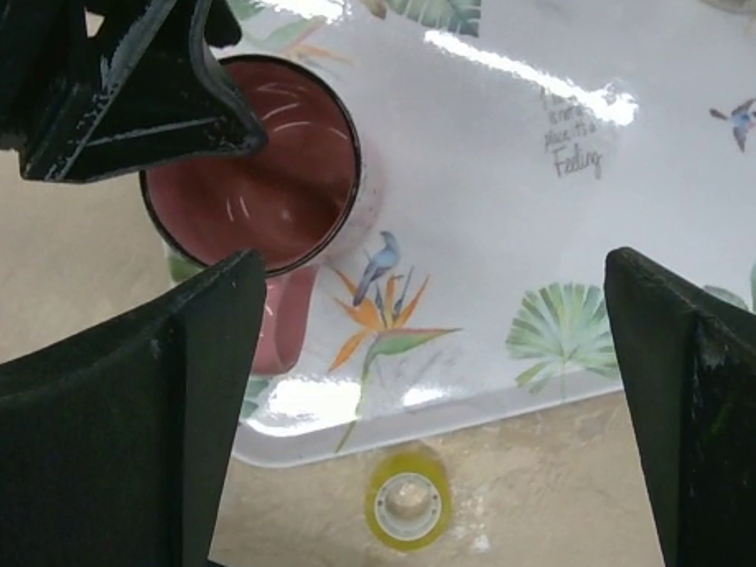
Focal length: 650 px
the leaf-patterned white rectangular tray at (557, 109) lateral displacement from the jaws (mm; count right as positive): +70
the leaf-patterned white rectangular tray at (557, 109) forward offset from the gripper tips along the gripper's axis (mm): 191
